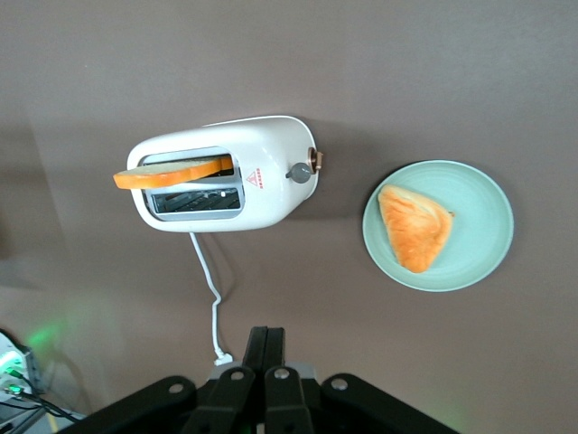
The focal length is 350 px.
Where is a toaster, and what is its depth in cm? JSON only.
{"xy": [269, 174], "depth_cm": 39.8}
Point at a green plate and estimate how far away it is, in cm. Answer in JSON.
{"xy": [476, 248], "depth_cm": 50.3}
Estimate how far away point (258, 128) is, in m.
0.400
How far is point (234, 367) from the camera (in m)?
0.111
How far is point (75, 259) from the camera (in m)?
0.783
